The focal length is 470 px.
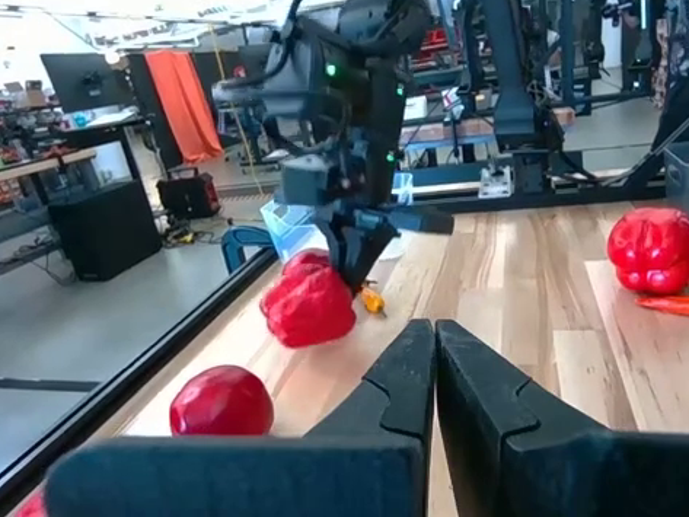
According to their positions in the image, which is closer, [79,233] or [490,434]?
[490,434]

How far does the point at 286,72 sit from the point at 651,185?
0.553m

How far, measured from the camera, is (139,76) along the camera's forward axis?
4255 mm

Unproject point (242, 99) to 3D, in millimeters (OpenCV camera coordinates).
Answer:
(-82, -129, 395)

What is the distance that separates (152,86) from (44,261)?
173.7 centimetres

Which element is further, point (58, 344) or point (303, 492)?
point (58, 344)

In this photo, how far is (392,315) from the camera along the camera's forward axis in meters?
0.480

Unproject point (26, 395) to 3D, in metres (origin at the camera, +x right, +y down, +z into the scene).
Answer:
(-1.385, 0.602, 2.203)

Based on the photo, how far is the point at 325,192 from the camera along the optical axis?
1.255ft

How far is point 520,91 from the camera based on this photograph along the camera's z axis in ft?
2.008

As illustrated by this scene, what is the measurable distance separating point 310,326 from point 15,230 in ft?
12.119

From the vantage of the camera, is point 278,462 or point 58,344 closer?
point 278,462

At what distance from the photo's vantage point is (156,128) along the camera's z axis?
4392 mm

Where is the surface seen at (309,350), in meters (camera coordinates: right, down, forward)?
(-0.032, 0.087, 0.452)

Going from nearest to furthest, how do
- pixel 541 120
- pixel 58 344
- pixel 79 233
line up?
pixel 541 120, pixel 58 344, pixel 79 233

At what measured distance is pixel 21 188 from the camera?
3623 millimetres

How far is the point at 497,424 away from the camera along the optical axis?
60 mm

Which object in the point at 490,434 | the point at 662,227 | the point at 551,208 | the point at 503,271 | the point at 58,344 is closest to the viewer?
the point at 490,434

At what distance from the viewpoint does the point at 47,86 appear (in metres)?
3.840

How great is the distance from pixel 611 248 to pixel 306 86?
1.030 ft

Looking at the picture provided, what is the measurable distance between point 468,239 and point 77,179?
3824 millimetres

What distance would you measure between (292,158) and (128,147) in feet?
13.298

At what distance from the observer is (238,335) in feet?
1.659
